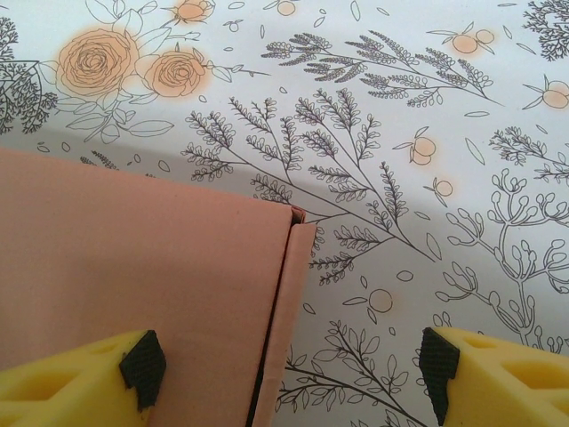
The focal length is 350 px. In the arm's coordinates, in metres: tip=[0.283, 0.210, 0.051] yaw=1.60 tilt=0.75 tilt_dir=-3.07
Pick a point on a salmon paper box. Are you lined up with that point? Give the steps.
Salmon paper box: at (111, 253)
Where the gripper would land if lowered straight down: (292, 343)
Error right in the picture: about -0.054 m
Error up in the picture: about 0.027 m
Picture right, in the arm's axes = (cos(yaw), sin(yaw)) = (cos(1.60), sin(1.60)) = (-0.029, 1.000)
Picture up, in the arm's axes = (-sin(yaw), cos(yaw)) = (-1.000, -0.029)
Move = error right * picture right + error up * picture up = -0.054 * (-0.029, 1.000) + 0.027 * (-1.000, -0.029) = (-0.025, -0.055) m
Goal = tip + move = (0.283, 0.210) + (-0.025, -0.055) = (0.258, 0.155) m
Distance to move = sqrt((-0.025)^2 + (-0.055)^2) = 0.060 m
Lined up (within 0.02 m)? 0.060 >= 0.02, so no
